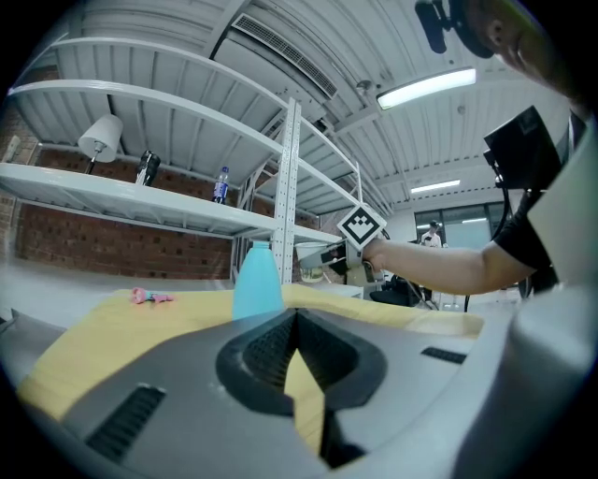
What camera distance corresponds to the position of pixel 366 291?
78.74 inches

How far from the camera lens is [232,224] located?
2.014ft

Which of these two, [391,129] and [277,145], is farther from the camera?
[391,129]

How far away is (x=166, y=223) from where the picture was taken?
0.71 meters

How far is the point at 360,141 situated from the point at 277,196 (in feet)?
7.92

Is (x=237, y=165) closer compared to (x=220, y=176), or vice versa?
(x=220, y=176)

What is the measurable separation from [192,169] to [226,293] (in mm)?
993

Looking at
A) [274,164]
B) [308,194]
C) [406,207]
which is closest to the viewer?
[308,194]

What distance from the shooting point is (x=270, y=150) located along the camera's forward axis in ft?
2.18

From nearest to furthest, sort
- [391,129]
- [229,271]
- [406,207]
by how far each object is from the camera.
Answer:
[229,271] < [391,129] < [406,207]

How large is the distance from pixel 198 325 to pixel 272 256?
172 mm

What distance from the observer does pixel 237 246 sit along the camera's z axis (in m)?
1.07

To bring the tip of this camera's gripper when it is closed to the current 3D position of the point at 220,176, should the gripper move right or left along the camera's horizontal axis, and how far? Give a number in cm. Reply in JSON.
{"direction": "left", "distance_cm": 37.6}

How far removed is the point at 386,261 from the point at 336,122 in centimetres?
242.0

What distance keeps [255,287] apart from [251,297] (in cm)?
1.6

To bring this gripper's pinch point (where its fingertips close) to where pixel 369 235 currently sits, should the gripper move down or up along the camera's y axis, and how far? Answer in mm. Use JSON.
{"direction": "up", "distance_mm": 61}

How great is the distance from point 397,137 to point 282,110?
227.0 cm

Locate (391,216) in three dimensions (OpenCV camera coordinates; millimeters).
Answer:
(3352, -814, 4507)

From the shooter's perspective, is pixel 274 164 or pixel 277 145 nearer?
pixel 277 145

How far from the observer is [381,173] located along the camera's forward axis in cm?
291.5

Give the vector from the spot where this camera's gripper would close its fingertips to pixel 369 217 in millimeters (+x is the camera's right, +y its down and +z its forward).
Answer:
(122, -93, 131)

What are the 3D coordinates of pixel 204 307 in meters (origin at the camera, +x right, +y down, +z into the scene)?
(-0.207, 0.149, 0.258)

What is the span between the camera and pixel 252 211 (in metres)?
1.28

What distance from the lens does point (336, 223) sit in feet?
7.69

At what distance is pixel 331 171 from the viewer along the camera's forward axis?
1506 mm

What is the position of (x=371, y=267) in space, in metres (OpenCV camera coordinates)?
(0.147, 0.057, 0.265)

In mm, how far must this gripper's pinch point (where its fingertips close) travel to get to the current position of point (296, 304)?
273
